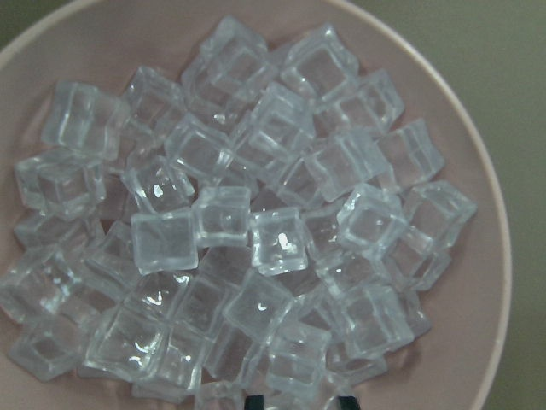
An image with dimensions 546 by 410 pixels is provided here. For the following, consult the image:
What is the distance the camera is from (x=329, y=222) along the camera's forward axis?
0.568 ft

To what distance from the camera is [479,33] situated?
0.913 feet

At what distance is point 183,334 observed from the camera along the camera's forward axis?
0.552 feet

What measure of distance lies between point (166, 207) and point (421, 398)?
5.33 inches

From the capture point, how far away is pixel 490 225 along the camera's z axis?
154mm

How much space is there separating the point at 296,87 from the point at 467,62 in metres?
0.171

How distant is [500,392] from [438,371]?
0.116 meters

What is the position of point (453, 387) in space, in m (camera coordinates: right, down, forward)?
(0.073, 0.073, 0.160)

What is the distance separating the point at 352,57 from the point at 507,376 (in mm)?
222

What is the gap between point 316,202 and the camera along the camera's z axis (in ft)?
0.570

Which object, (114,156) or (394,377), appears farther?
(394,377)

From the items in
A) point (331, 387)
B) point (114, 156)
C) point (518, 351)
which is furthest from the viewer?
point (518, 351)

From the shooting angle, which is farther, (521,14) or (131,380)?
(521,14)

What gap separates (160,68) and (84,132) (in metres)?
0.040

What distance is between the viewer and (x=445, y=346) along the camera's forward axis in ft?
0.558

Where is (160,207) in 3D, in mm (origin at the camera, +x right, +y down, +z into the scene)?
(-46, 1, 162)

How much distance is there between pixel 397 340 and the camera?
17.0 centimetres

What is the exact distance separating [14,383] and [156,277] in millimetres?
63

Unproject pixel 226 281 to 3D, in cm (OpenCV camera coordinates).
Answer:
(-2.0, 3.3, 17.3)

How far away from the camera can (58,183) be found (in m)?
0.145

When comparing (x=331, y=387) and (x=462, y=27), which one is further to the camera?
(x=462, y=27)

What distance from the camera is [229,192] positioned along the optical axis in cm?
16.7

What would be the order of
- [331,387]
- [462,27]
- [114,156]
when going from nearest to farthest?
1. [114,156]
2. [331,387]
3. [462,27]
